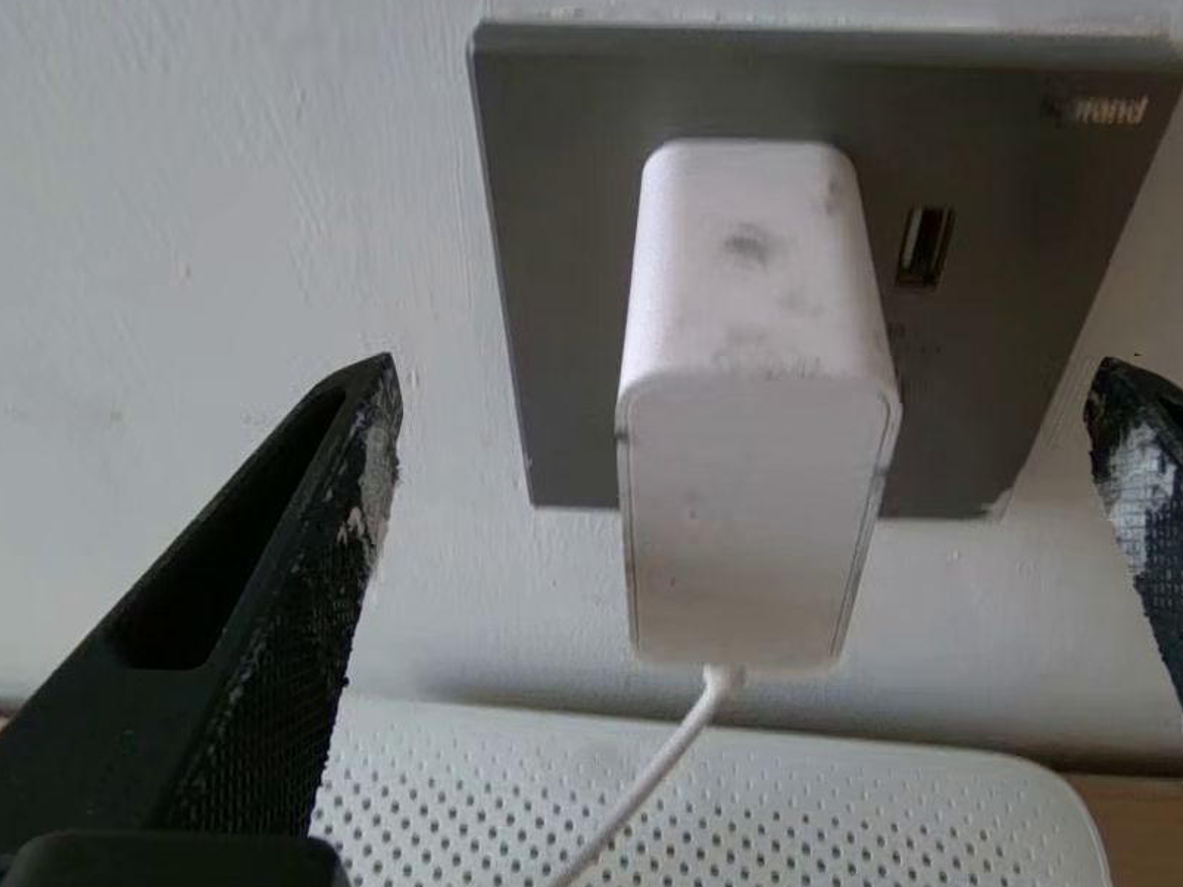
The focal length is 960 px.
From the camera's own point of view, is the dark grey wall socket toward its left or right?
right
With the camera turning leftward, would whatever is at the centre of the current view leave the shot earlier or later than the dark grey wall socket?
later
